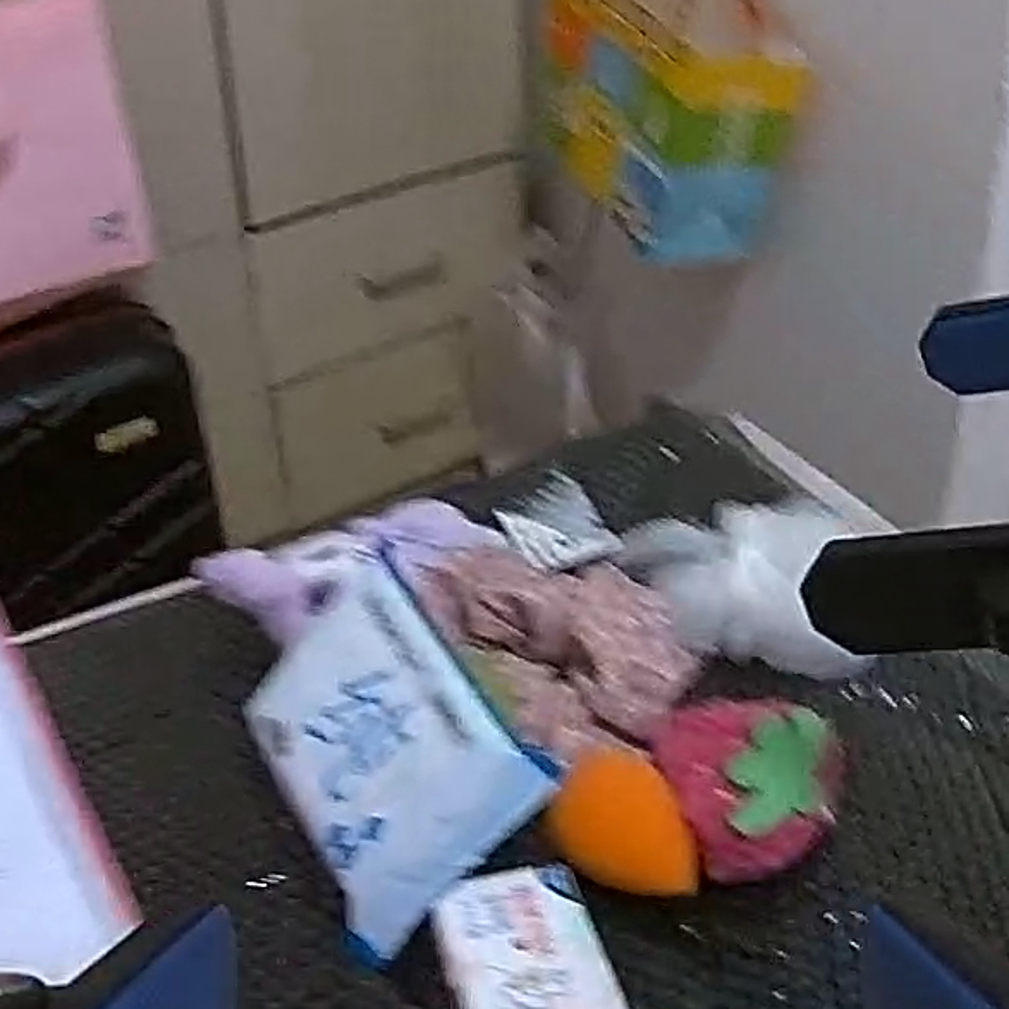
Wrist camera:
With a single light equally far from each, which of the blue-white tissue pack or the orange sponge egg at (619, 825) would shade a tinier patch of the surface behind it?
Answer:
The orange sponge egg
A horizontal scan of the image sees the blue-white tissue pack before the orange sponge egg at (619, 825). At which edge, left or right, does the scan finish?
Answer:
Right
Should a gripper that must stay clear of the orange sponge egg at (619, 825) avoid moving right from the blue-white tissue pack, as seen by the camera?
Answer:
Yes
